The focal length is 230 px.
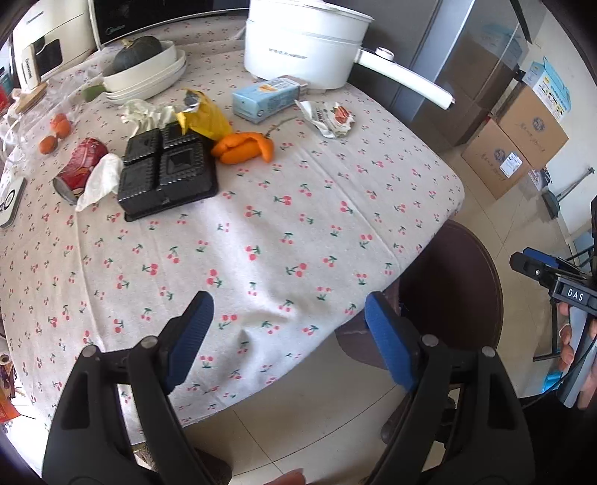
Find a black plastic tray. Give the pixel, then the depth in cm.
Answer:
(168, 172), 19.4 cm

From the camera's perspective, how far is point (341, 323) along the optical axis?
0.185m

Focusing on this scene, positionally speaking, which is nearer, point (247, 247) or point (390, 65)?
point (247, 247)

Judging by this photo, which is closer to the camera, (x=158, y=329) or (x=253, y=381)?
(x=158, y=329)

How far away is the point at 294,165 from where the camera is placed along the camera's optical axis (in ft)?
0.850

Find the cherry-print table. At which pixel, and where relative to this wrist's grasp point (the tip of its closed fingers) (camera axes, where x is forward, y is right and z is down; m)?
[299, 239], offset (0.081, 0.010, -0.031)

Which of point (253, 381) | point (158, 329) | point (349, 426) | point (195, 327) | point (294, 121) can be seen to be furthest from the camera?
point (349, 426)

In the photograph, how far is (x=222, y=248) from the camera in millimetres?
208

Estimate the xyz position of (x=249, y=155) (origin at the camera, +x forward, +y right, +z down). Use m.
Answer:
(0.240, -0.043, -0.088)

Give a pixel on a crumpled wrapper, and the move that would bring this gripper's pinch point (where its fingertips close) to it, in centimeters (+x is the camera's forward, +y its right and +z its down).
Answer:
(330, 118), offset (18.6, 6.4, -21.4)

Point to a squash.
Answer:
(138,52)

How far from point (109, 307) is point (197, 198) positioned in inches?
5.71

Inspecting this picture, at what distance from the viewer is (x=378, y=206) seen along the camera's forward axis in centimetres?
24.8

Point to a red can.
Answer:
(80,168)

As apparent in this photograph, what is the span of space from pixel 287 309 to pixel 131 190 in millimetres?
186

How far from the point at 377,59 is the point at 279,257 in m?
0.395

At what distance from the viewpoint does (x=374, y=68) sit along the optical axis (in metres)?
0.326

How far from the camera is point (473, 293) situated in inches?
12.60

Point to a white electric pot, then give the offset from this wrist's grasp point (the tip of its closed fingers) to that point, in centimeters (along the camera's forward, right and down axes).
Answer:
(306, 41), offset (13.2, 2.8, -33.6)

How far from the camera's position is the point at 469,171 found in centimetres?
87.1

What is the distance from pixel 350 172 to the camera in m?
0.269

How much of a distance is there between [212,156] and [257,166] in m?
0.052

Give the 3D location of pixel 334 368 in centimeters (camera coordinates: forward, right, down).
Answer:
(44.8, 10.2, 29.9)
